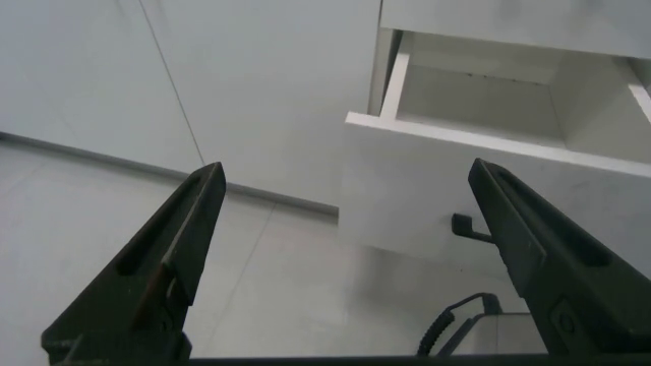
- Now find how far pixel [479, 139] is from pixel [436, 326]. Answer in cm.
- Roughly 40.2 cm.
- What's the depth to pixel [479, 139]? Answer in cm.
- Roughly 31.7 cm.
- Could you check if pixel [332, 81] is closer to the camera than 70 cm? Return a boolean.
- True
